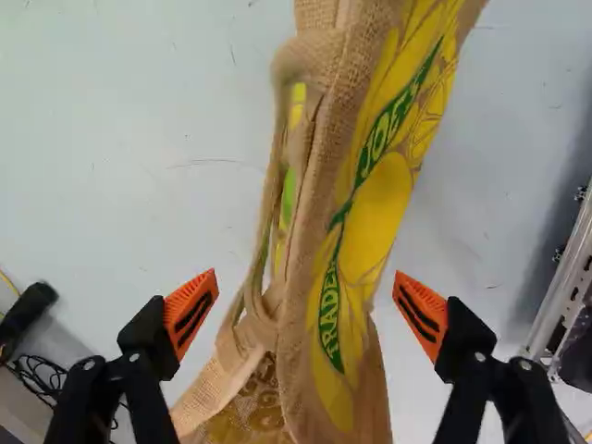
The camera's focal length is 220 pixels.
<question>I want to know how far point (106, 307) is from the camera.
1: 0.975 m
2: 0.567 m</question>
<answer>2: 0.567 m</answer>
<question>Let me check the distance from point (106, 307) to point (336, 333).
1: 0.665 m
2: 2.819 m
3: 1.370 m</question>
<answer>1: 0.665 m</answer>
<question>Guess how far point (444, 73) is from the lens.
1: 0.226 m
2: 0.126 m
3: 0.405 m</question>
<answer>1: 0.226 m</answer>
<question>Which of point (462, 82) or point (300, 326) is the shorter distance from the camera?
1: point (462, 82)
2: point (300, 326)</question>
<answer>2: point (300, 326)</answer>
<question>Point (115, 45) — depth?
1: 0.139 m
2: 0.223 m
3: 0.358 m</question>
<answer>3: 0.358 m</answer>
